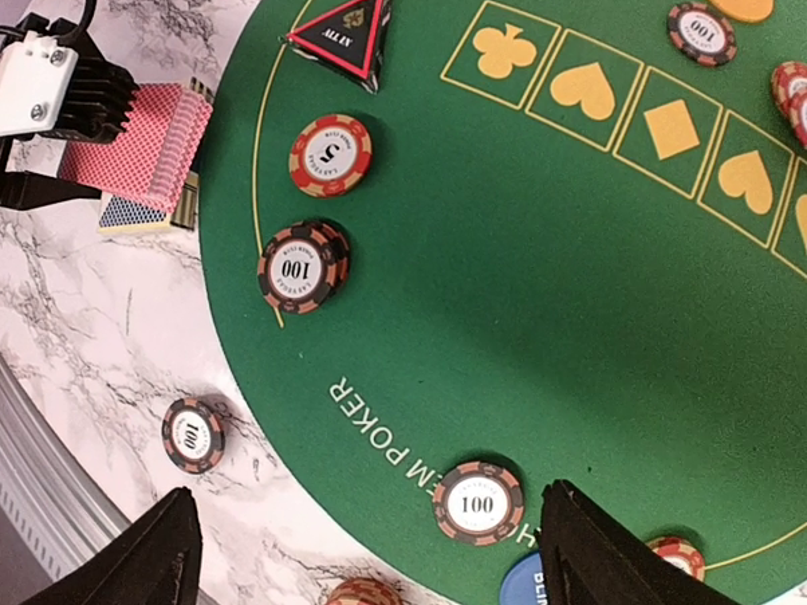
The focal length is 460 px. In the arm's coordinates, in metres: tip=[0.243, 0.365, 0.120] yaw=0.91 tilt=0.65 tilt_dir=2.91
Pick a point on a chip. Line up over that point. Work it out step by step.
Chip: pixel (477, 499)
Where the gripper would land: (444, 429)
Error right in the picture ≈ 0.016 m
Error up in the picture ≈ -0.031 m
Picture right, in the arm's axes = (cos(yaw), sin(yaw)) = (cos(0.91), sin(0.91)) = (0.614, 0.790)
Picture up, in the arm's axes = (-sin(yaw), cos(yaw)) = (-0.790, 0.614)
Move = error right × picture right + error up × picture up = 0.016 × (0.614, 0.790) + (-0.031) × (-0.790, 0.614) = (0.034, -0.006) m
New position = tip + move = (0.243, 0.365) + (0.034, -0.006) = (0.277, 0.359) m
Distance to move = √(0.034² + (-0.006)²) = 0.035 m
Lined up before moving (within 0.02 m)? 0.035 ≥ 0.02, so no
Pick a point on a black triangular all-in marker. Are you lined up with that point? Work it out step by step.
Black triangular all-in marker: pixel (343, 38)
Where the gripper would land: (444, 429)
Error right in the picture ≈ -0.041 m
Error up in the picture ≈ 0.194 m
Picture right, in the arm's axes = (cos(yaw), sin(yaw)) = (cos(0.91), sin(0.91)) = (0.614, 0.790)
Picture up, in the arm's axes = (-sin(yaw), cos(yaw)) = (-0.790, 0.614)
Move = error right × picture right + error up × picture up = -0.041 × (0.614, 0.790) + 0.194 × (-0.790, 0.614) = (-0.178, 0.087) m
New position = tip + move = (0.243, 0.365) + (-0.178, 0.087) = (0.065, 0.452) m
Distance to move = √((-0.178)² + 0.087²) = 0.198 m
Lined up (within 0.02 m)? 0.198 ≥ 0.02, so no
